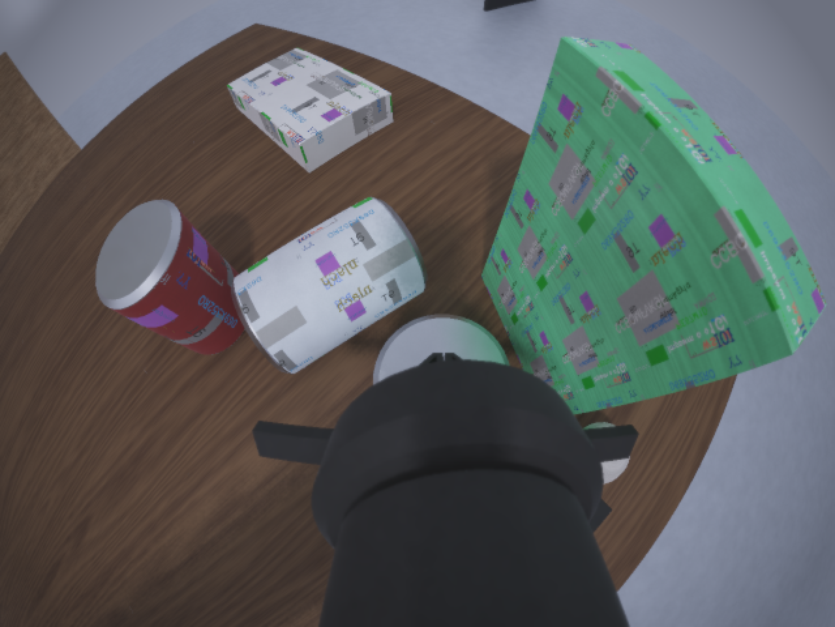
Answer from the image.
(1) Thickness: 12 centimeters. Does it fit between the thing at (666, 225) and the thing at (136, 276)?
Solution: Yes.
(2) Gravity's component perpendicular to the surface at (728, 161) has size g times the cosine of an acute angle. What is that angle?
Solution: 0°.
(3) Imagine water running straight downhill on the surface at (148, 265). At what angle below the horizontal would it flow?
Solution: 1°.
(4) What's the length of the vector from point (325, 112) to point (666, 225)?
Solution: 30 centimeters.
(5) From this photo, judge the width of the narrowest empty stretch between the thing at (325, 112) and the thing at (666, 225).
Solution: 19 centimeters.
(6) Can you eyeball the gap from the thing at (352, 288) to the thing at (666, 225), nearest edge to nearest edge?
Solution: 5 centimeters.
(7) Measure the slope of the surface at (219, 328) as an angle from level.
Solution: 90°.
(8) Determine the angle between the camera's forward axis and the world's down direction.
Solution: 20°.
